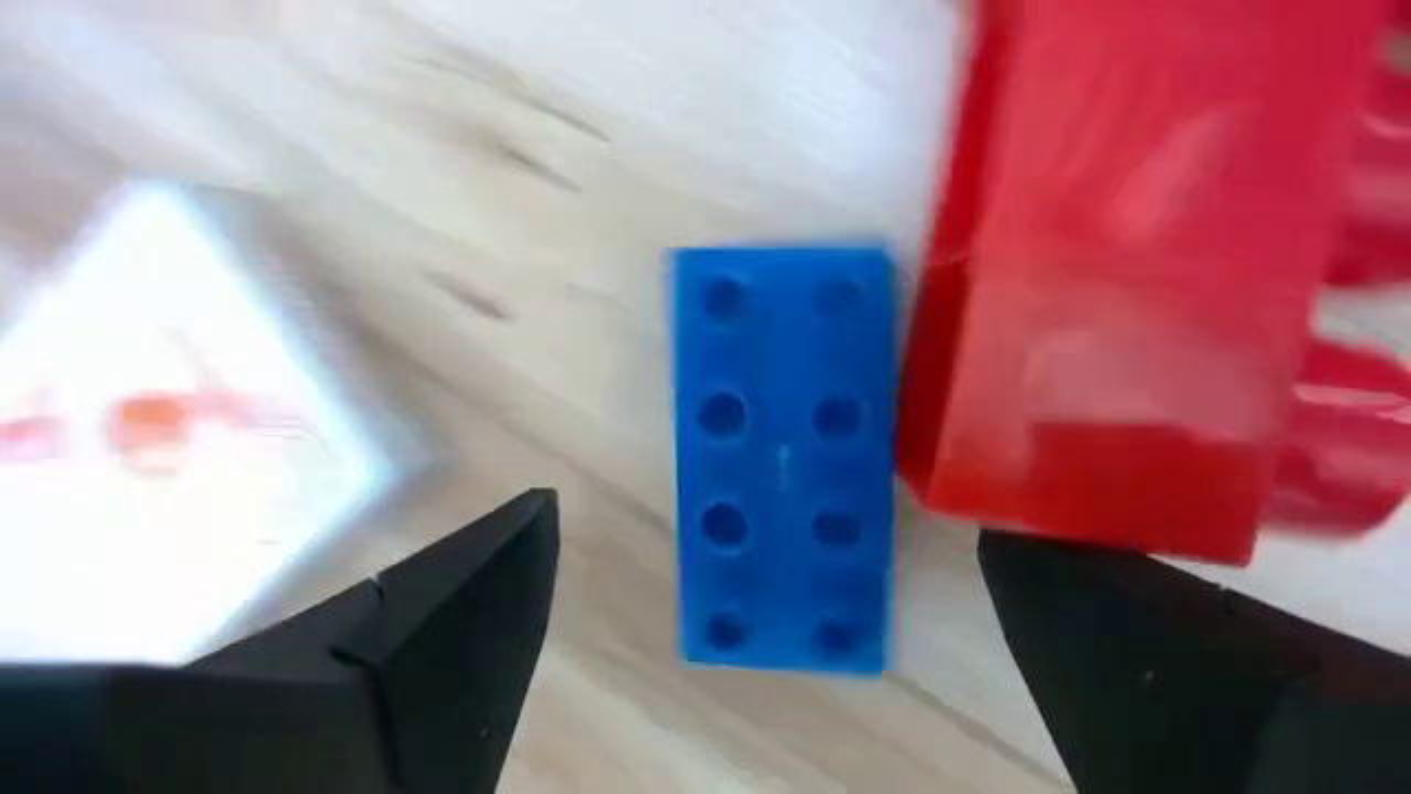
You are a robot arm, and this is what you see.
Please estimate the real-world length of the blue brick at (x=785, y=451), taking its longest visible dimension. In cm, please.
approx. 6.2 cm

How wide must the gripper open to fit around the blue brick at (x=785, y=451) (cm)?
approx. 3.1 cm

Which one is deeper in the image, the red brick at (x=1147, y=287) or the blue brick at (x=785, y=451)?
the blue brick

